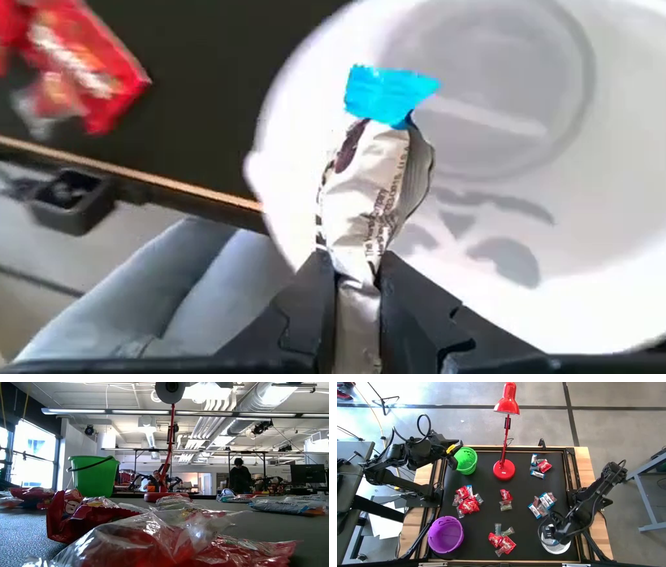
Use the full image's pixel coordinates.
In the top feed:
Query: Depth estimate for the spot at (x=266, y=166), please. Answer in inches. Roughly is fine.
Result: 6 inches
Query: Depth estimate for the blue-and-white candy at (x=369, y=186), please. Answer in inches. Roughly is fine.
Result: 4 inches
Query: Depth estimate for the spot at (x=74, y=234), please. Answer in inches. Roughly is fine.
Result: 12 inches
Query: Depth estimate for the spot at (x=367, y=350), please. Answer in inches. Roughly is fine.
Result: 4 inches
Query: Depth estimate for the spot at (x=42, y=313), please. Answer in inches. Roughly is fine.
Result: 83 inches
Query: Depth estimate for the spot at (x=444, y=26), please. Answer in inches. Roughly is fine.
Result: 8 inches
